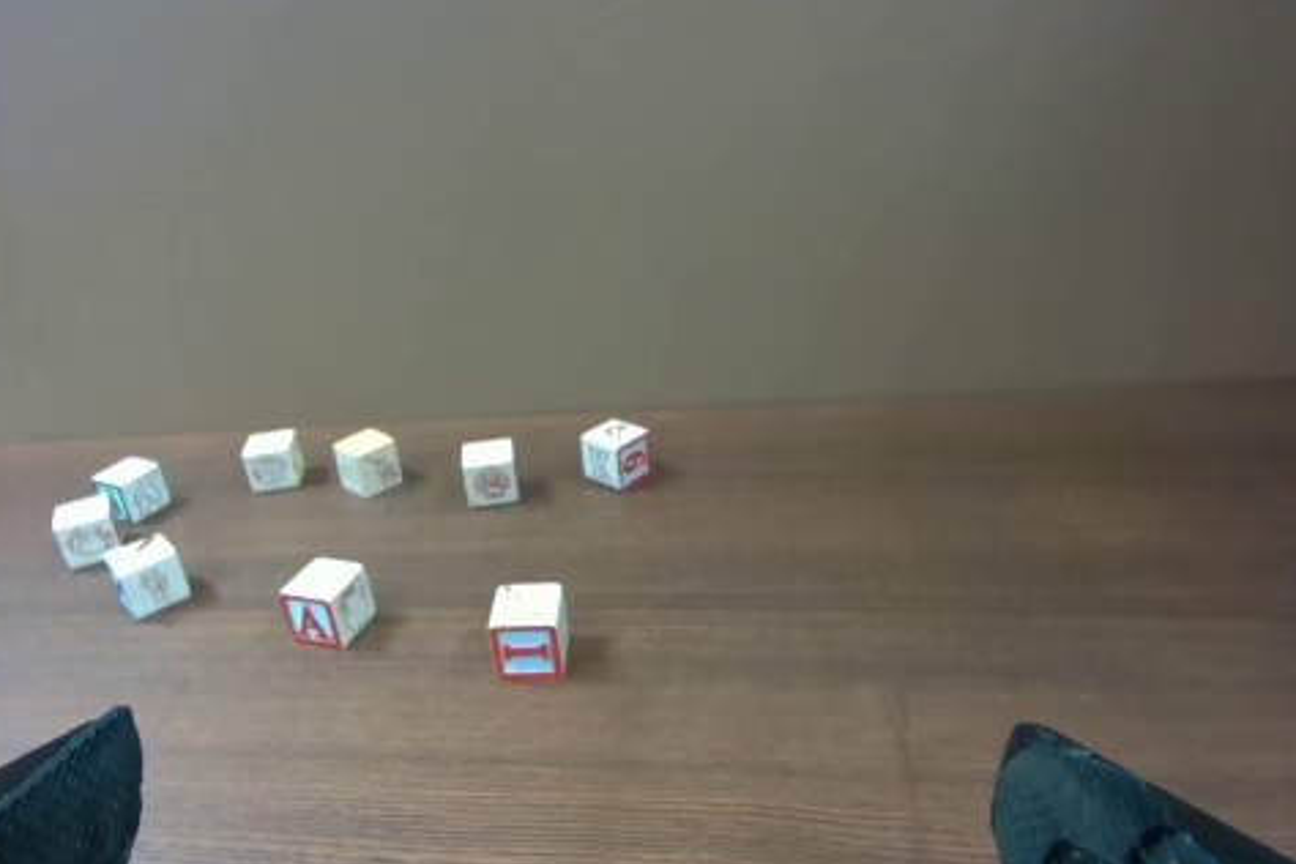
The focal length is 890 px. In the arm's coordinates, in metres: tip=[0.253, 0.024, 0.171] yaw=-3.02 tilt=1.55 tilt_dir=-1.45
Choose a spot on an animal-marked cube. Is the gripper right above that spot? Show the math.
Animal-marked cube: at (324, 594)
Going straight down, the gripper lands: below the picture
Offset right in the picture ≈ -0.129 m
Offset up in the picture ≈ 0.267 m
Picture right, in the arm's axes = (cos(yaw), sin(yaw)) = (cos(-3.02), sin(-3.02)) = (-0.993, -0.121)
Picture up, in the arm's axes = (-sin(yaw), cos(yaw)) = (0.121, -0.993)
Move = offset right × picture right + offset up × picture up = -0.129 × (-0.993, -0.121) + 0.267 × (0.121, -0.993) = (0.160, -0.250) m
Goal = tip + move = (0.253, 0.024) + (0.160, -0.250) = (0.413, -0.226) m
Distance to move = √(0.160² + (-0.250)²) = 0.297 m
Lined up (within 0.02 m)? 0.297 ≥ 0.02, so no
